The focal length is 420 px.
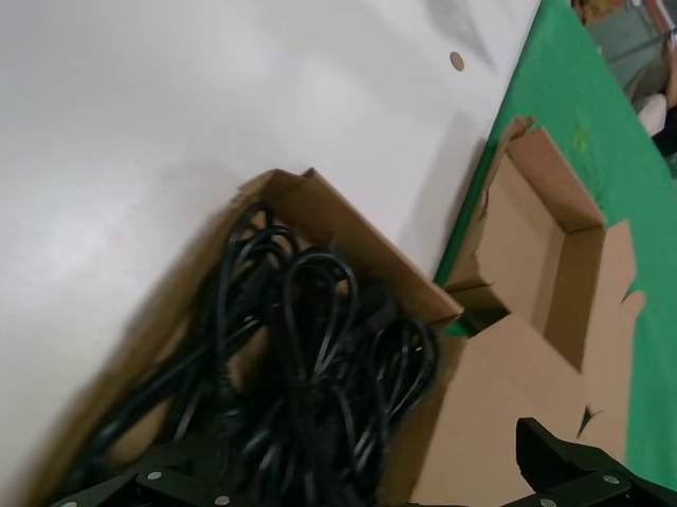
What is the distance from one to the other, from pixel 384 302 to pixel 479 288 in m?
0.12

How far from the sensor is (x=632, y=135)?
2.756 ft

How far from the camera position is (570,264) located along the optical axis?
546mm

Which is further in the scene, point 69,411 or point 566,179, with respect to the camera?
point 566,179

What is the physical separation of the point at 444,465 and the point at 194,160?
0.950ft

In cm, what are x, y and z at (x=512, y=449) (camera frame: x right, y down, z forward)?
(14.6, 16.5, 35.0)

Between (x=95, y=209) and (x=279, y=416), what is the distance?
0.17 meters

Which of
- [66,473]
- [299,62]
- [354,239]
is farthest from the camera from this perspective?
[299,62]

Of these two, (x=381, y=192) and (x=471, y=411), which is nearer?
(x=471, y=411)

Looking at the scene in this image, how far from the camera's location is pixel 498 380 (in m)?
0.36

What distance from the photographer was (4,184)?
226mm

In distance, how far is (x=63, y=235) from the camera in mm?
238

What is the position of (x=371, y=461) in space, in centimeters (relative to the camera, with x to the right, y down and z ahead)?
(2.0, 13.4, 26.9)

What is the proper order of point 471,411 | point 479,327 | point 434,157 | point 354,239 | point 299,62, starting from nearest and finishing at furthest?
point 354,239
point 471,411
point 299,62
point 479,327
point 434,157

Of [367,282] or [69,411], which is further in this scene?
[367,282]

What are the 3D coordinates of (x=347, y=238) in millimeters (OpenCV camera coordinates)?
(5, -13, 309)

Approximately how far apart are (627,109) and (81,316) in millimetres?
1035

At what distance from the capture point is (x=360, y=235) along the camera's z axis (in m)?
0.30

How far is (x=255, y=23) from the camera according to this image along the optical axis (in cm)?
34.8

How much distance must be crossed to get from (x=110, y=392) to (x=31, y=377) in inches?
1.56

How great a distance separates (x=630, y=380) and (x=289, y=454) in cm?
61.2

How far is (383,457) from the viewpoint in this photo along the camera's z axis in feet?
0.88

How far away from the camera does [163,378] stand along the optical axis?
230mm
